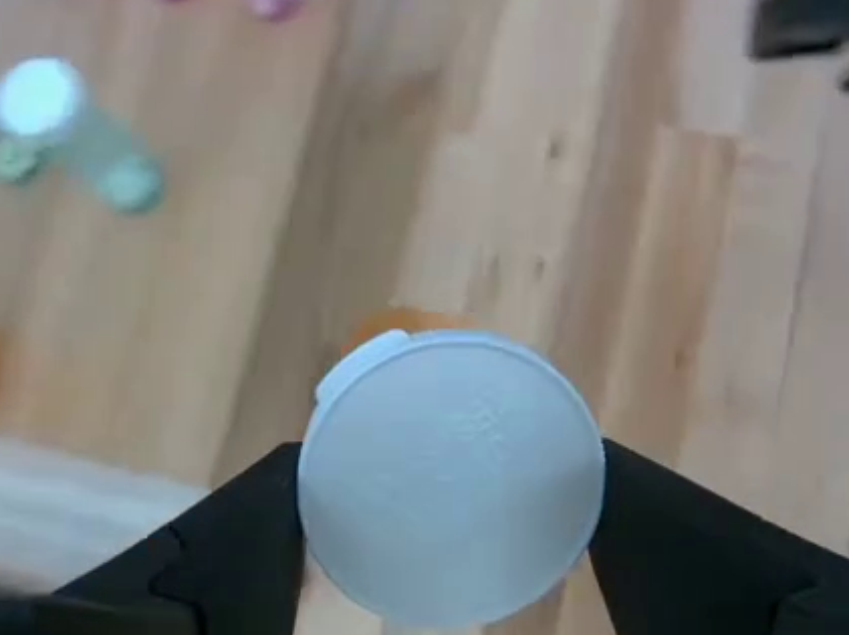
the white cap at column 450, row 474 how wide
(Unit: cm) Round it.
4 cm
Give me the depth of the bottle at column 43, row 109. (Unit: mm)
195 mm
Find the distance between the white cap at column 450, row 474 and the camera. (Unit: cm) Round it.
9 cm
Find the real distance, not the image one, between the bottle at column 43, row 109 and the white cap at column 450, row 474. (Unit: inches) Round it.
7 in
